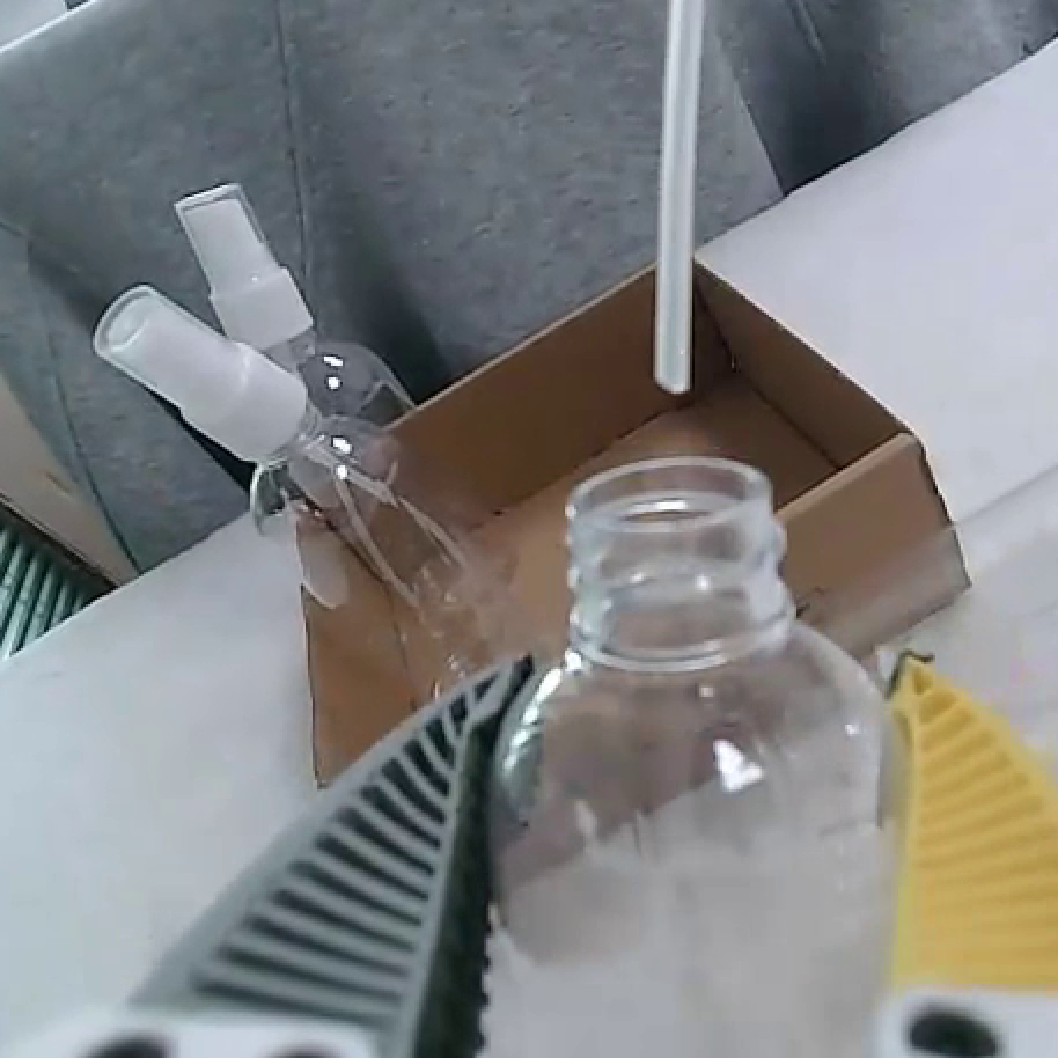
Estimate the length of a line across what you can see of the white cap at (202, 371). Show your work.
Actual size: about 1.8 cm
Endpoints: (179, 409), (223, 338)
Size in pixels = sqrt((223 - 179)^2 + (409 - 338)^2) = 84 px
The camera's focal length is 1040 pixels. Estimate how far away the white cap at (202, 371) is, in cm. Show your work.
Distance from the camera = focal length * actual size / size in pixels = 1040 * 1.8 / 84 = 22.3 cm
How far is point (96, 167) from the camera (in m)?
0.427
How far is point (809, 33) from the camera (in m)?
0.476
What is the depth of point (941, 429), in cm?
30.6
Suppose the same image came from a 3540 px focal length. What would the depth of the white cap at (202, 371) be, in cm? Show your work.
Distance from the camera = focal length * actual size / size in pixels = 3540 * 1.8 / 84 = 75.9 cm
